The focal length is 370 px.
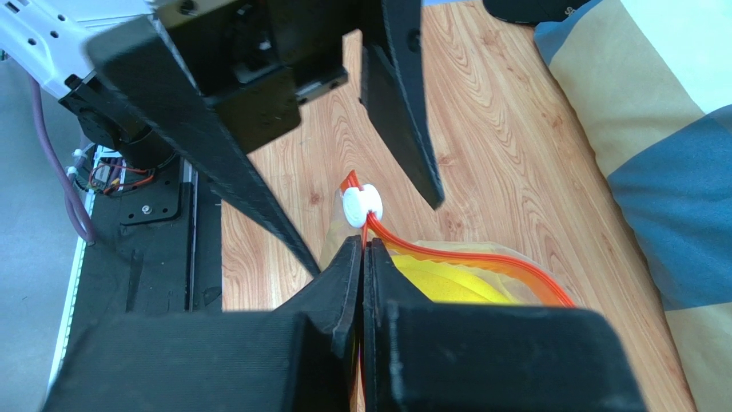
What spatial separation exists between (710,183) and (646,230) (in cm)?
6.7

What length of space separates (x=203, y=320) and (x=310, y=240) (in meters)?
0.40

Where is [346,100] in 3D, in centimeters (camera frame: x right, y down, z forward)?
(-2.2, -15.0, 53.3)

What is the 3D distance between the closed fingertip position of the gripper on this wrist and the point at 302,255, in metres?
0.03

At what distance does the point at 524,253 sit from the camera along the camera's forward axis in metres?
0.42

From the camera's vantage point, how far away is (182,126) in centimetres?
12.5

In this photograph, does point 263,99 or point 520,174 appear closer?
point 263,99

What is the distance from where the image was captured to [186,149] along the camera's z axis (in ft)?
0.42

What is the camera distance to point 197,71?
144mm

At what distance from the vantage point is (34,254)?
421 millimetres

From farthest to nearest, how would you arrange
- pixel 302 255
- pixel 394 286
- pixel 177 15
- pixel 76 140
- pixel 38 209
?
pixel 76 140 > pixel 38 209 > pixel 302 255 > pixel 177 15 > pixel 394 286

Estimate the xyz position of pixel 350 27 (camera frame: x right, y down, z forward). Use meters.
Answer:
(-0.005, -0.079, 0.163)

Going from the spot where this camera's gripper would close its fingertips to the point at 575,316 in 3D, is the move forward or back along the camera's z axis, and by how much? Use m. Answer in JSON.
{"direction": "back", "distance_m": 0.115}

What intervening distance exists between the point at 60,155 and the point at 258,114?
47.2 cm

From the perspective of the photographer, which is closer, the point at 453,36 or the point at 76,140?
the point at 76,140

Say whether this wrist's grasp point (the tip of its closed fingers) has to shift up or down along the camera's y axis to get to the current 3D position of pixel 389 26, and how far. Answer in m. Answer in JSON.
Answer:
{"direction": "up", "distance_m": 0.086}

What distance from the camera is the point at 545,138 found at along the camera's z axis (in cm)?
49.7

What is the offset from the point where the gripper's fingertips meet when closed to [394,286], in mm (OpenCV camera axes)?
(9, 4, -55)

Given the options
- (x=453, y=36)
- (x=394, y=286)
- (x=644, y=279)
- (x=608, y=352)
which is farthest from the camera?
(x=453, y=36)

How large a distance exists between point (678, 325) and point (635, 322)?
0.04 metres

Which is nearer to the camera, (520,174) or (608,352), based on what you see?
(608,352)

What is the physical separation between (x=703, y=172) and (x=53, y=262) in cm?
67.6

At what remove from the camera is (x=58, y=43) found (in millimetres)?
328

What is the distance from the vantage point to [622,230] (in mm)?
432

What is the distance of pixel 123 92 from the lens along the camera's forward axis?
10.8 cm

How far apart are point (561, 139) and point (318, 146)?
1.079ft

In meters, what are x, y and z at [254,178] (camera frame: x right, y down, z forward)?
(-0.042, -0.010, 0.145)
